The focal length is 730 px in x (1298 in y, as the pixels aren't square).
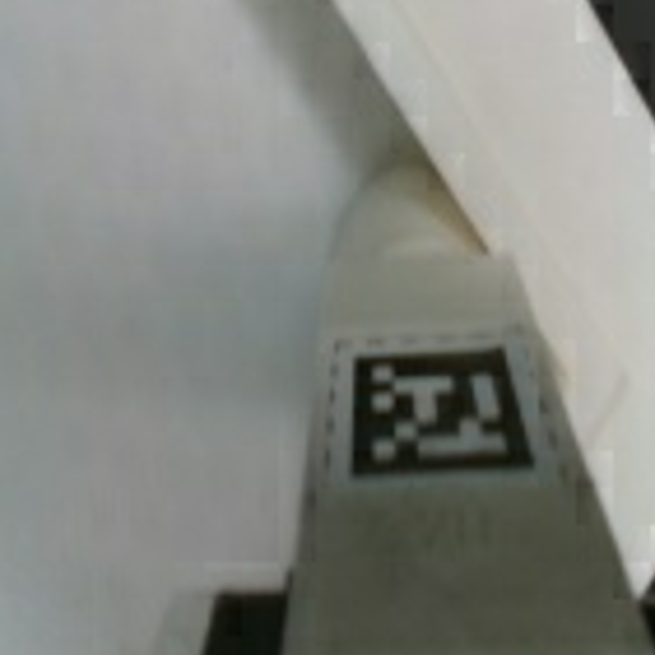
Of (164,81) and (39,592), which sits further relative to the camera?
(39,592)

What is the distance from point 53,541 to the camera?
16.9 centimetres

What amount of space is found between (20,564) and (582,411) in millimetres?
121

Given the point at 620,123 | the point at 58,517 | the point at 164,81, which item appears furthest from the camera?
the point at 58,517

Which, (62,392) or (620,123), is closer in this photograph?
(620,123)

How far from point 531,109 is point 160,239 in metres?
0.077

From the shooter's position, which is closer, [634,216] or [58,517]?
[634,216]

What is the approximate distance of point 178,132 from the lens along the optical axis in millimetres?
147

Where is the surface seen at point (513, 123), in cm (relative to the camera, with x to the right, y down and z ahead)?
(3.1, -1.9, 11.8)

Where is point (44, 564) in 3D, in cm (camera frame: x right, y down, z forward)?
(-6.2, 2.9, 17.0)

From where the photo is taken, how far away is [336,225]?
5.88 inches

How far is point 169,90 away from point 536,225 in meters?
0.072

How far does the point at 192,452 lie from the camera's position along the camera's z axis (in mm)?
162

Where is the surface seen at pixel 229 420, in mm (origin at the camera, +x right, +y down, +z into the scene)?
(-21, 11, 160)

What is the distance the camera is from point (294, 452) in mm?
161

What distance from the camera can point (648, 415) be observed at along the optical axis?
0.419ft

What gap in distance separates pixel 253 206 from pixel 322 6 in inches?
1.06

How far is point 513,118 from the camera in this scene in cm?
11.8

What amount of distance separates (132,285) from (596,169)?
9.3 centimetres

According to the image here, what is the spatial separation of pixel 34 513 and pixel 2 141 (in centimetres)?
4.6

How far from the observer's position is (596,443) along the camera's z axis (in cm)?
13.0

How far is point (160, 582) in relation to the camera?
169 millimetres

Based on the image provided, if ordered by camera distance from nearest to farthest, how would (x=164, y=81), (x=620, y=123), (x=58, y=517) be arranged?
1. (x=620, y=123)
2. (x=164, y=81)
3. (x=58, y=517)
